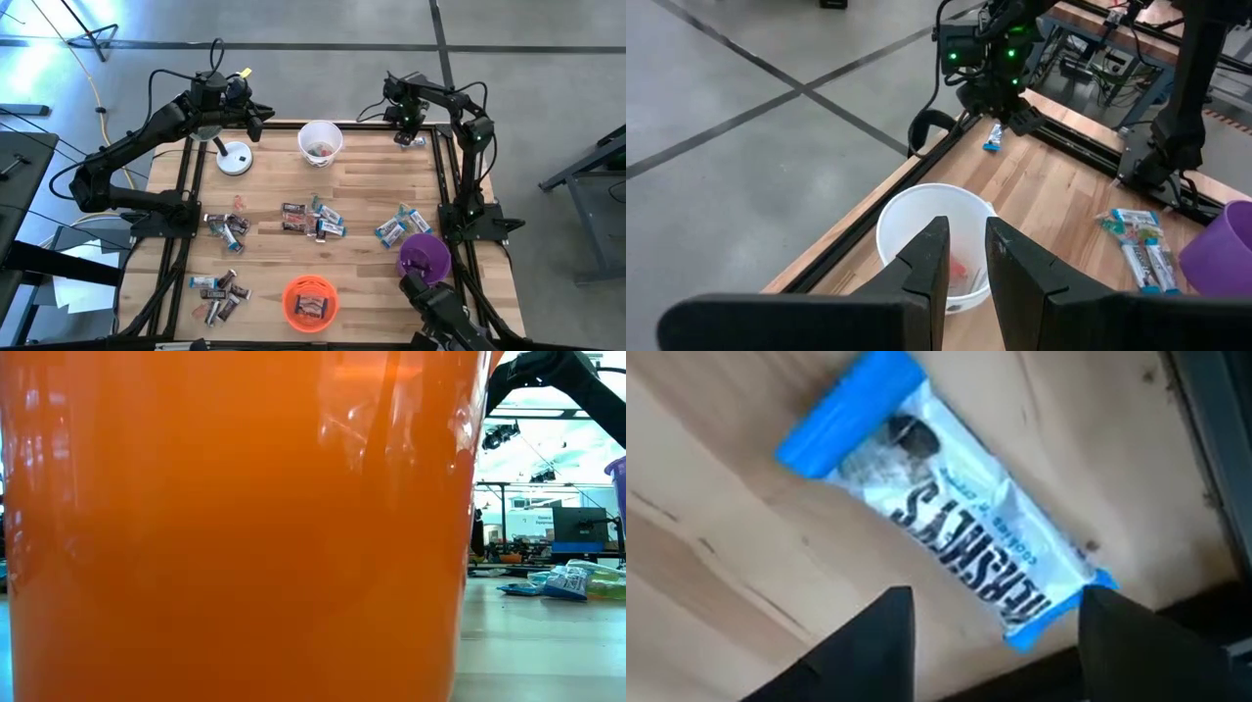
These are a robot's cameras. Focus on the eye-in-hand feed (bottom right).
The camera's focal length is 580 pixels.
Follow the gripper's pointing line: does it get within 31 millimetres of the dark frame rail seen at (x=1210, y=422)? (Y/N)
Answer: N
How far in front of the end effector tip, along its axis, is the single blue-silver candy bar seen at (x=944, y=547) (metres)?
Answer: Estimated 0.030 metres.
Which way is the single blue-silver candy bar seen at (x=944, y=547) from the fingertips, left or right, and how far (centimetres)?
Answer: Roughly 1.2 centimetres to the left.
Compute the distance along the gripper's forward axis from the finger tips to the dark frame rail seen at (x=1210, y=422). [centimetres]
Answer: Something like 2.1 centimetres.
